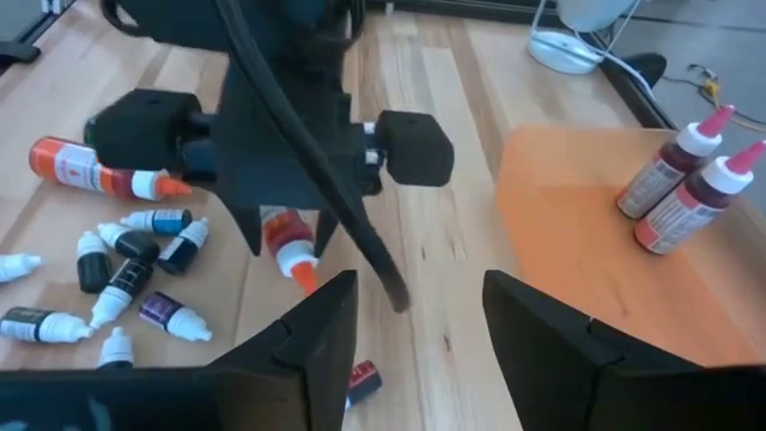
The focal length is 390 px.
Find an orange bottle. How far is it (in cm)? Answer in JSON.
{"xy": [62, 161], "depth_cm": 29.4}
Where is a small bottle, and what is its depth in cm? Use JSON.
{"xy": [163, 311], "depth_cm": 24.8}
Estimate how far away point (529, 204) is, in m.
0.308
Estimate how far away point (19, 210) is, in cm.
29.7
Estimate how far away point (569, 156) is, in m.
0.367
